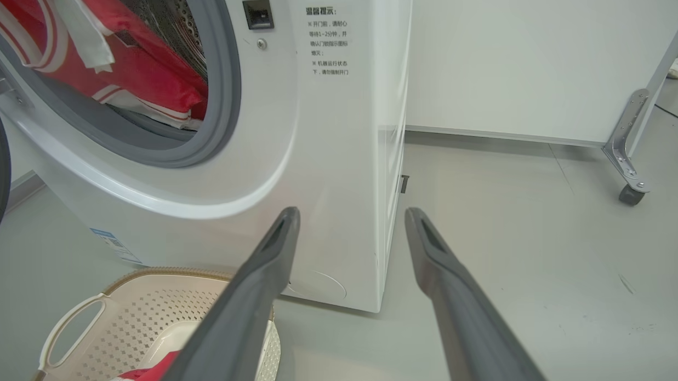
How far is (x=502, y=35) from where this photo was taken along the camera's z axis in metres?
0.592

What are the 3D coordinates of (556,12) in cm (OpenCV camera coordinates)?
(45.3, -37.2, 53.5)

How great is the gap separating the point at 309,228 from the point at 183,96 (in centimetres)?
22.4

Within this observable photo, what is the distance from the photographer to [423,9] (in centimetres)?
59.9

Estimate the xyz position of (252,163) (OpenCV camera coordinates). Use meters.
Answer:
(-0.097, -0.029, 0.299)

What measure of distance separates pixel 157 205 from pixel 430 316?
46.7 cm

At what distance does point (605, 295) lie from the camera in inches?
17.92

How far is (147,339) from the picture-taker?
42.9 centimetres

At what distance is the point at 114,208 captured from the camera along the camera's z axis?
0.410 metres

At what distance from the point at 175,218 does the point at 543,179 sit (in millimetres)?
836

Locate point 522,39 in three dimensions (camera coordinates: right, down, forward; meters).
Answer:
(0.410, -0.340, 0.585)

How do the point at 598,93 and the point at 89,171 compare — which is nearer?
the point at 89,171

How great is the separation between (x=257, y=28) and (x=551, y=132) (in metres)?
0.814

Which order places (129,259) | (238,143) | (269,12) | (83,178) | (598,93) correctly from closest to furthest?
(269,12), (238,143), (83,178), (129,259), (598,93)

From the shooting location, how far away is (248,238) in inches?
14.63

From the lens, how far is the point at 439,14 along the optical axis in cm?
59.8

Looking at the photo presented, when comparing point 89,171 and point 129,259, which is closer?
point 89,171

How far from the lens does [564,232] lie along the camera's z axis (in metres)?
0.561

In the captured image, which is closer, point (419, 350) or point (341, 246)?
point (341, 246)

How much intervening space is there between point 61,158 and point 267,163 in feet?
1.074

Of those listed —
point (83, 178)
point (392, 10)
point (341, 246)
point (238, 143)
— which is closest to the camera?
point (392, 10)

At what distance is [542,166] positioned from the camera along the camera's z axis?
729 mm

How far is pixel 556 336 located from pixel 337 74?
1.718ft
